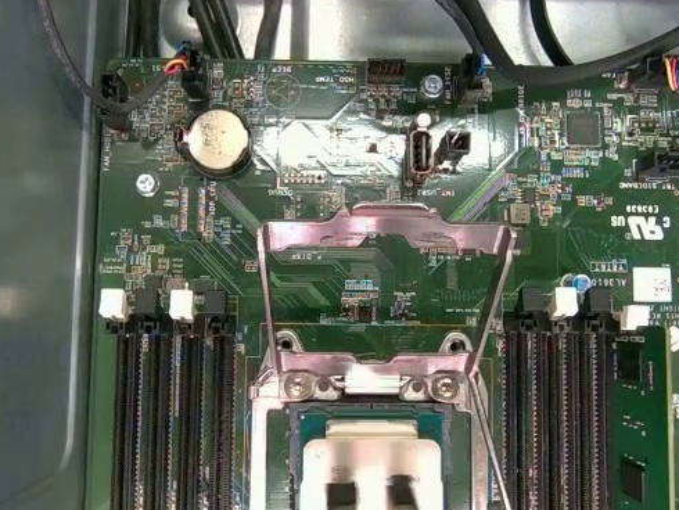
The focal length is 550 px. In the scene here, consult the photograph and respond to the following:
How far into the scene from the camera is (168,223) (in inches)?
7.17

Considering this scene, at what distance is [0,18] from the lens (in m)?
0.135

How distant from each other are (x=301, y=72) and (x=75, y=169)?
8.0cm

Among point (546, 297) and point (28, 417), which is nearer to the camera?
point (28, 417)

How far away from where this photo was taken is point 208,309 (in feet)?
0.534

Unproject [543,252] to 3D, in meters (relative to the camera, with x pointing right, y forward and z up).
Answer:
(0.068, 0.183, 0.001)

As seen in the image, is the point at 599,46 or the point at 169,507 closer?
the point at 169,507

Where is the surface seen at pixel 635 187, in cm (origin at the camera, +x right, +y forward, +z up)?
(10.1, 18.7, 2.3)

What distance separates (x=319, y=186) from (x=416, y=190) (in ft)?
0.106

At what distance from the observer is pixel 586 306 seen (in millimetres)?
164

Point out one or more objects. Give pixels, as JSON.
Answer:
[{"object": "cpu cover", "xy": [384, 233]}]

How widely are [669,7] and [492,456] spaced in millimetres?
178

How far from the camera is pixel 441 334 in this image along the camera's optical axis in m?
0.179

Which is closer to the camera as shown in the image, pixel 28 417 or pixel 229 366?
pixel 28 417

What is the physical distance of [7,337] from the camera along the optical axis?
136 mm

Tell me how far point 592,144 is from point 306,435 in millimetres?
135

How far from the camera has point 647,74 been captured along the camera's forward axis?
0.601ft

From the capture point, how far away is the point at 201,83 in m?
0.182
